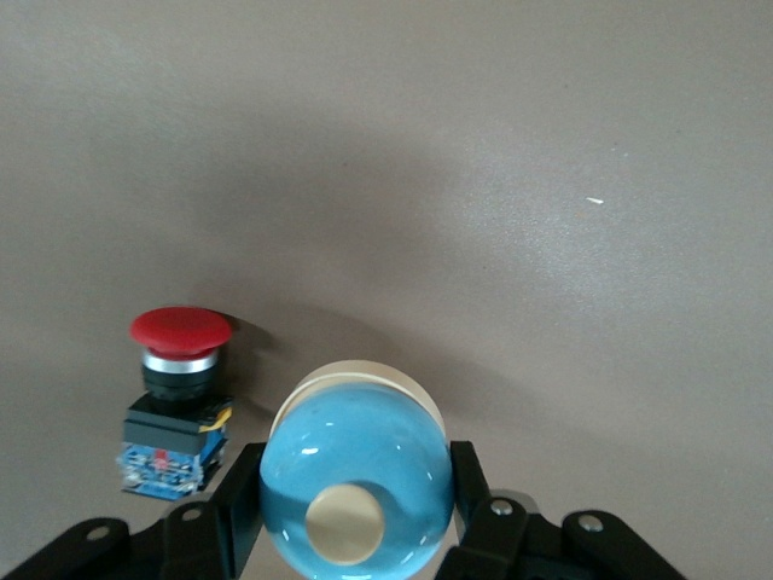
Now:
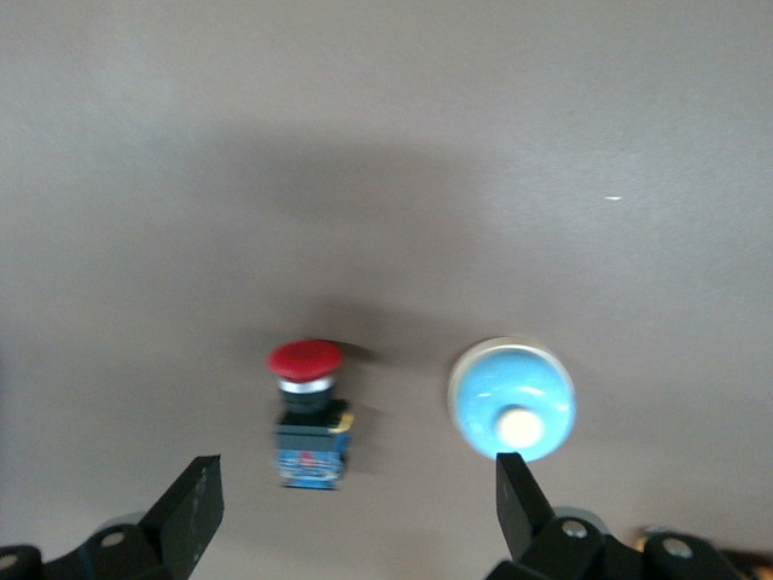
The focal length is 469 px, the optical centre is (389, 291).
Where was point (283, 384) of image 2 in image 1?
[147, 359]
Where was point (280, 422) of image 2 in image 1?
[136, 407]
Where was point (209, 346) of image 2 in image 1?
[66, 296]
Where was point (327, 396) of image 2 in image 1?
[203, 383]
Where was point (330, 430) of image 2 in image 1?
[198, 427]
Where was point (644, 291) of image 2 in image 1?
[603, 319]
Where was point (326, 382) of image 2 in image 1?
[203, 364]
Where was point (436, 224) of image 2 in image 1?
[379, 194]
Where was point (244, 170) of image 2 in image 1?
[150, 79]
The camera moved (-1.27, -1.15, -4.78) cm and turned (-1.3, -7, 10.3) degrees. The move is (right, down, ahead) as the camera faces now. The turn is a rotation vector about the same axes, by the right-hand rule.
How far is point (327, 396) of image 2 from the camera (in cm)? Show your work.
In image 1: (203, 383)
Lens distortion: small
With the camera's turn undone = (203, 383) rotated by (1.3, 7, -10.3) degrees = (284, 394)
Shift in x = 284 − 327 = -43 px
Pixels from centre = 284 − 389 = -105 px
Depth = (focal length × move right − pixels from centre × move ahead) / shift = (469 × (-1.27) − (-105) × (-4.78)) / (-43) = (-595.63 − 501.9) / (-43) = -1097.53 / (-43) = 25.5 cm
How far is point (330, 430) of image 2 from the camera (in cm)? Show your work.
In image 1: (198, 427)
Lens distortion: small
With the camera's turn undone = (198, 427) rotated by (1.3, 7, -10.3) degrees = (287, 436)
Shift in x = 287 − 330 = -43 px
Pixels from centre = 287 − 389 = -102 px
Depth = (focal length × move right − pixels from centre × move ahead) / shift = (469 × (-1.27) − (-102) × (-4.78)) / (-43) = (-595.63 − 487.56) / (-43) = -1083.19 / (-43) = 25.2 cm
